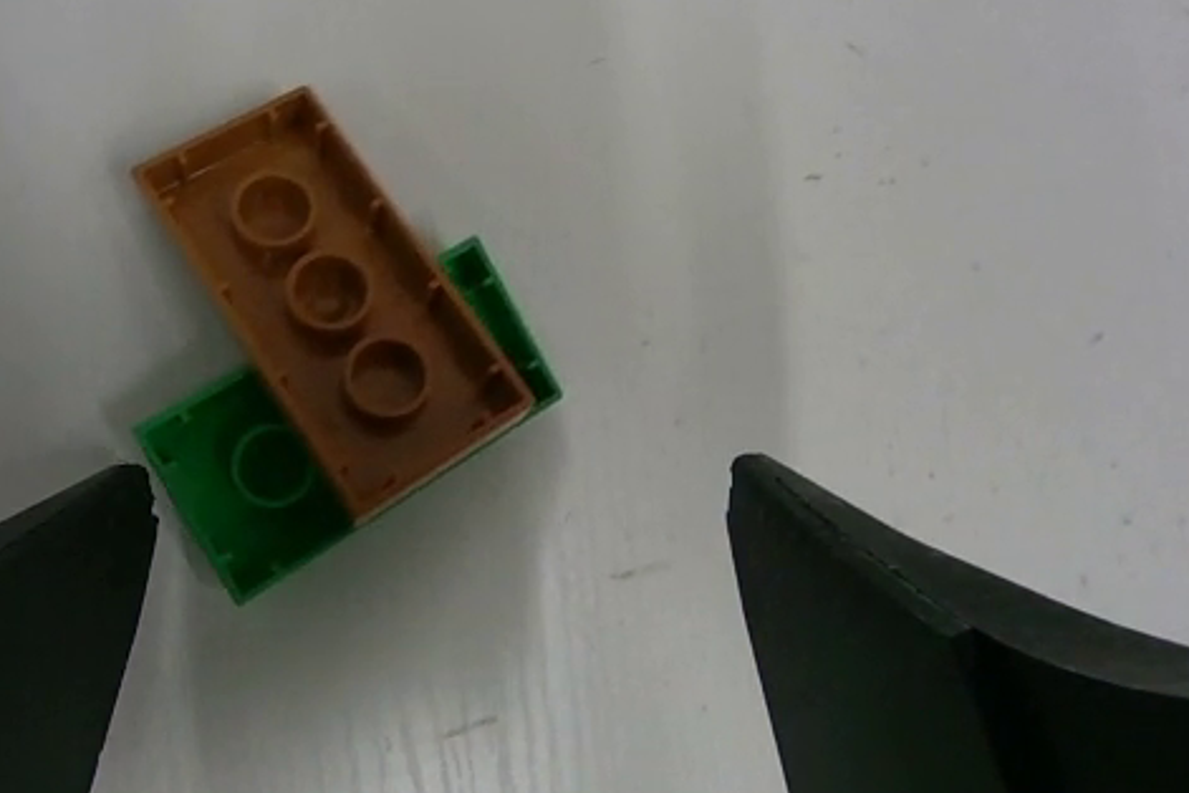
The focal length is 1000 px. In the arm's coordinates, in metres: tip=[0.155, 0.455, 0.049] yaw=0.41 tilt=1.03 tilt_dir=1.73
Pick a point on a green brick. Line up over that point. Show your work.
Green brick: pixel (248, 478)
Where the gripper would land: (439, 482)
Gap right in the picture ~ -0.026 m
Gap up in the picture ~ 0.000 m
Picture right, in the arm's axes = (cos(yaw), sin(yaw)) = (cos(0.41), sin(0.41)) = (0.917, 0.399)
Picture up, in the arm's axes = (-sin(yaw), cos(yaw)) = (-0.399, 0.917)
Move = gap right * picture right + gap up * picture up = -0.026 * (0.917, 0.399) + 0.000 * (-0.399, 0.917) = (-0.024, -0.010) m
Target = tip + move = (0.155, 0.455) + (-0.024, -0.010) = (0.131, 0.445) m
Distance to move = sqrt((-0.024)**2 + (-0.010)**2) = 0.026 m
Lined up before moving (within 0.02 m)? 0.026 >= 0.02, so no
